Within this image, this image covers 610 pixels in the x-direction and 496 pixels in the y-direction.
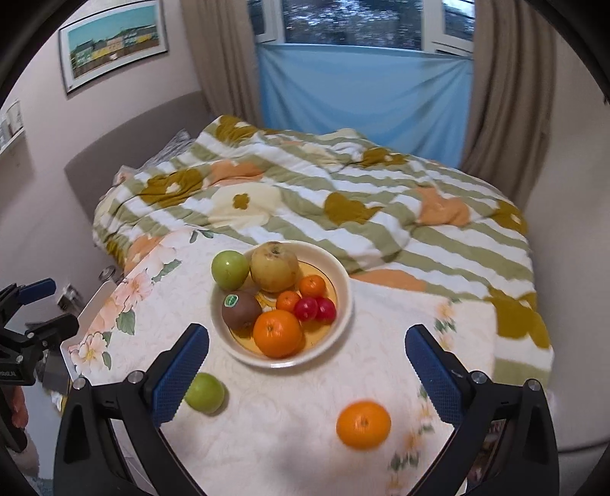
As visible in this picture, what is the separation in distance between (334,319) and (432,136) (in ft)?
4.413

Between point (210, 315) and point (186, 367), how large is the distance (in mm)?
231

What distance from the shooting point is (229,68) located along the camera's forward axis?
3.475 feet

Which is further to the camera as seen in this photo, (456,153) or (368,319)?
(456,153)

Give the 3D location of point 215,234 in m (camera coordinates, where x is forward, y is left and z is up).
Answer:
(0.473, 0.194, 0.055)

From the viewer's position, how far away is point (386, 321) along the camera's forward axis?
30.8cm

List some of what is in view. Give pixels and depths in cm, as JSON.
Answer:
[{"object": "cream bowl", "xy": [345, 305], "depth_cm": 29.8}, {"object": "green apple", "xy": [205, 393], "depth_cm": 21.8}, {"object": "orange", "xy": [363, 424], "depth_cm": 18.6}]

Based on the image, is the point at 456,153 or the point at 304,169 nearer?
the point at 304,169

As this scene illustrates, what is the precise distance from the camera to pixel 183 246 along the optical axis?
17.43 inches

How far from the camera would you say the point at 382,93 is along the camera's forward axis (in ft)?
3.453

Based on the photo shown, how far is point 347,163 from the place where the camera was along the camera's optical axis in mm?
993

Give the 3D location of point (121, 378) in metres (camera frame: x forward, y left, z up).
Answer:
(0.256, 0.302, -0.192)

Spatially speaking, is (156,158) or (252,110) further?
(252,110)

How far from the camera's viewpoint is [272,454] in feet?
0.660

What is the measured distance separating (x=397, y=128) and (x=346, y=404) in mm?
1435

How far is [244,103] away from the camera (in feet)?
4.181

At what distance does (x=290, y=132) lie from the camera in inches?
49.77

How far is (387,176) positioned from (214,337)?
881 millimetres
